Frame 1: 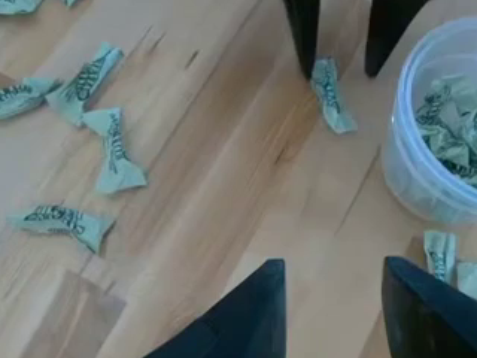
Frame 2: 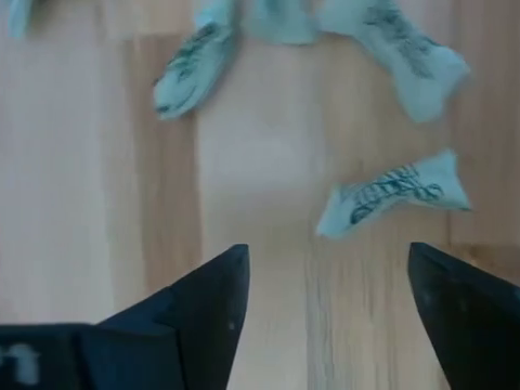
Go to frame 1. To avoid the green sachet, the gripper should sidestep right.
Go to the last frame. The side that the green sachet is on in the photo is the right.
